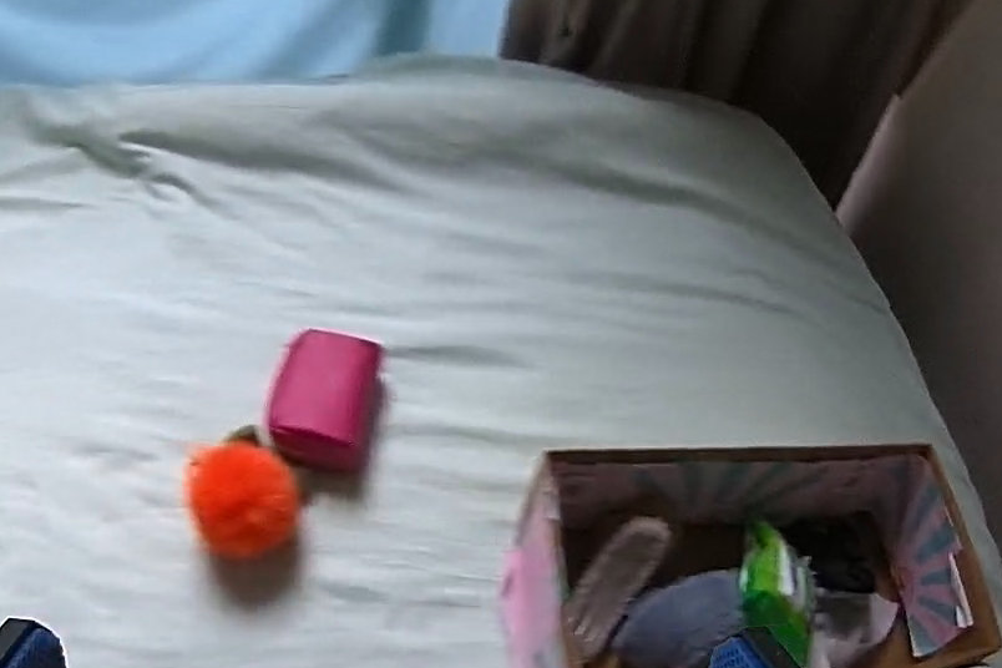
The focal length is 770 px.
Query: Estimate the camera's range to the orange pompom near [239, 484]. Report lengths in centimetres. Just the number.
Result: 47.5
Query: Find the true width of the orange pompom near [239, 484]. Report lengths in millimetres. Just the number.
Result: 72
